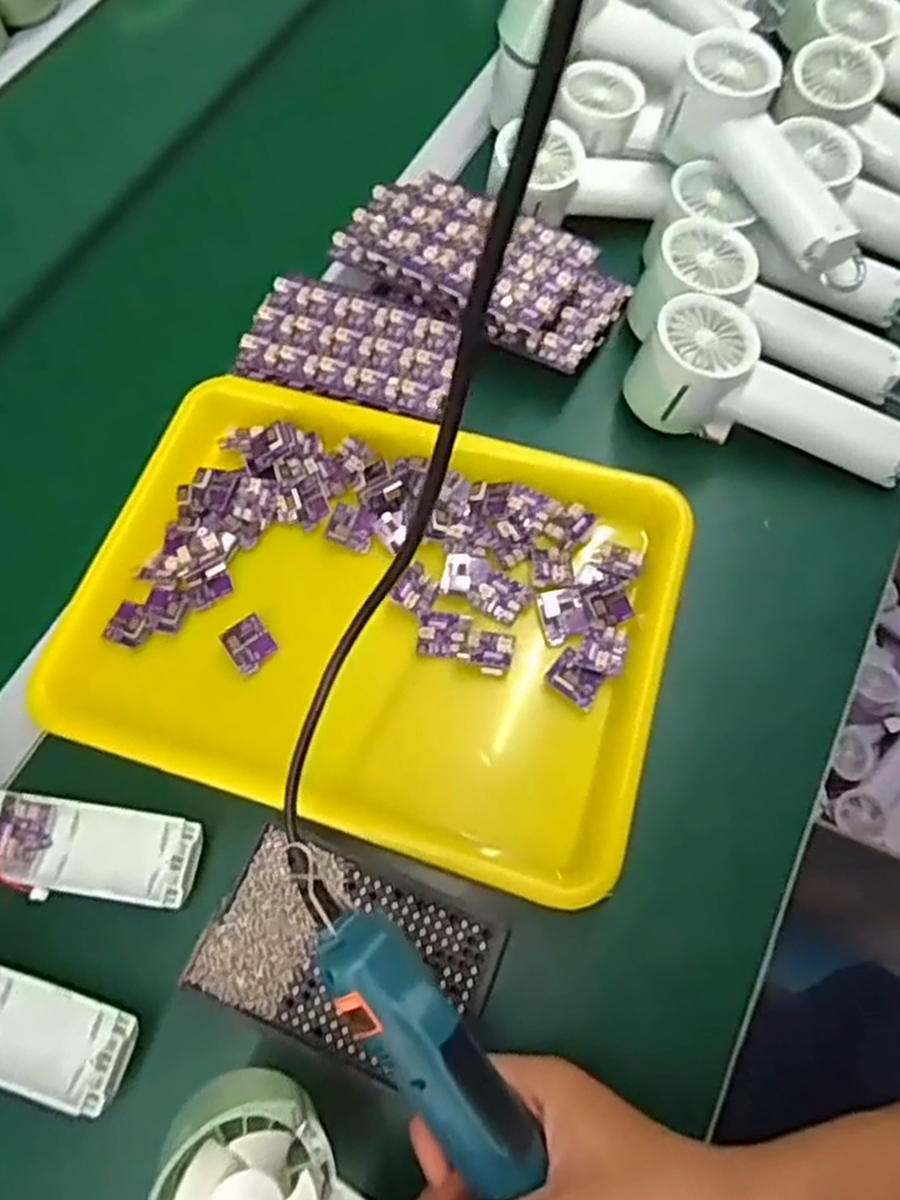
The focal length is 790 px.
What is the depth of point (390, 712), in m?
0.451
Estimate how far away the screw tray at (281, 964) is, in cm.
39.0
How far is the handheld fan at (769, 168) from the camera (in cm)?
52.5
